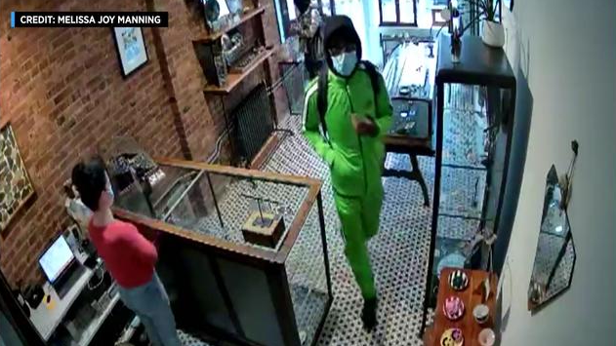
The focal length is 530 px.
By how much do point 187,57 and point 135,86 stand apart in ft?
2.19

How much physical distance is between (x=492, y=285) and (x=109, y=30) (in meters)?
2.89

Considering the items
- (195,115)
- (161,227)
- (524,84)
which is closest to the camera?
(524,84)

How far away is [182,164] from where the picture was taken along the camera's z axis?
3.56 m

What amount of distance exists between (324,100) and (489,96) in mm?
882

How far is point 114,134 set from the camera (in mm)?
3733

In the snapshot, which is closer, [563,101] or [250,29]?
[563,101]

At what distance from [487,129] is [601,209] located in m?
1.94

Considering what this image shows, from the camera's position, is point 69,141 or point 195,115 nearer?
point 69,141

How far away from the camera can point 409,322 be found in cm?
344

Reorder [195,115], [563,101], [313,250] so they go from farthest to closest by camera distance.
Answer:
[195,115], [313,250], [563,101]

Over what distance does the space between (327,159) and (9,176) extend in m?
1.71

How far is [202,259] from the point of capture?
2.90m

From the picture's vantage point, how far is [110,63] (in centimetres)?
363

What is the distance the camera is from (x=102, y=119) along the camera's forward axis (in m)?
3.59

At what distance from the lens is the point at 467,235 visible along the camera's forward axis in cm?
313

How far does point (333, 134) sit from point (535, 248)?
4.61 ft

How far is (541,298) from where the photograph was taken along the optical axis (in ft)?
5.29

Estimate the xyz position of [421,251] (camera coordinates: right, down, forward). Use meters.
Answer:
(0.85, 0.59, 3.98)

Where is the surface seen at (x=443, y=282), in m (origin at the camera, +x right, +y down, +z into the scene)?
(0.68, 0.55, 2.65)

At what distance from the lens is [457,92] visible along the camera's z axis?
2.99 m

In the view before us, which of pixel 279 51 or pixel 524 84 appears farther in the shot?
pixel 279 51

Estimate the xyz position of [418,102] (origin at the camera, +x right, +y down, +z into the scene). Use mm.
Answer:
(915, -583, 4409)
